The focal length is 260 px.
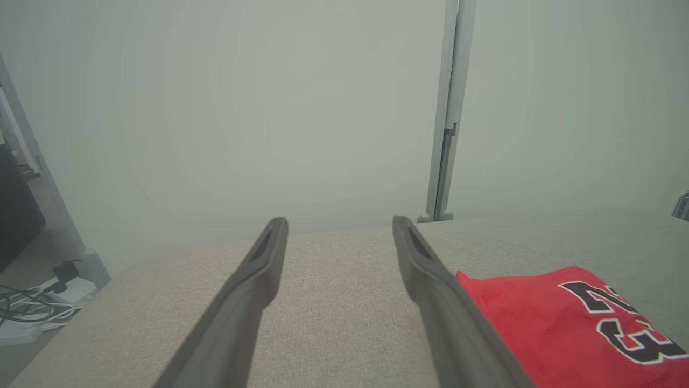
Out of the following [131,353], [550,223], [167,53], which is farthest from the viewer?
[167,53]

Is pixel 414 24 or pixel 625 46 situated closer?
pixel 414 24

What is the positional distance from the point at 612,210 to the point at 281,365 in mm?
702

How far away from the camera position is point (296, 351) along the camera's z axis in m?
0.252

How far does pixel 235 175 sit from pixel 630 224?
84.8 cm

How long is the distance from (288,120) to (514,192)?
2.324 feet

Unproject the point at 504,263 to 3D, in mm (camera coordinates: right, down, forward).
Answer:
(221, 80, 360)

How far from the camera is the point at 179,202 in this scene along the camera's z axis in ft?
2.217

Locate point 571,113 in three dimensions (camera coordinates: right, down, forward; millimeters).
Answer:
(650, -264, 727)

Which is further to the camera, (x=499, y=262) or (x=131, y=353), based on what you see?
(x=499, y=262)

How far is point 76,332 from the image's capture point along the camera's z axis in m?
0.298

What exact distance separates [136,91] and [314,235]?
0.518 meters

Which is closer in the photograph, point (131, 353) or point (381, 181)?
point (131, 353)

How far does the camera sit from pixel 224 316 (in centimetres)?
6.3

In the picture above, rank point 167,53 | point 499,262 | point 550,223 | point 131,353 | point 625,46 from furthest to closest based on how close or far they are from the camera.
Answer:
point 625,46
point 167,53
point 550,223
point 499,262
point 131,353

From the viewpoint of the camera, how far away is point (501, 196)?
2.670 ft

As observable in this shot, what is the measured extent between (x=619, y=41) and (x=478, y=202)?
565 millimetres

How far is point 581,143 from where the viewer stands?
76.7cm

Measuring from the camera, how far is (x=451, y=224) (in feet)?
1.587

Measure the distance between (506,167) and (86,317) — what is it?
3.180 feet

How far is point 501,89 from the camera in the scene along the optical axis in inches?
26.96

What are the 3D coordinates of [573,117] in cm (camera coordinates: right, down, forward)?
(66.0, -25.5, 73.2)

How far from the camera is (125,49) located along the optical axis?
1.742 feet
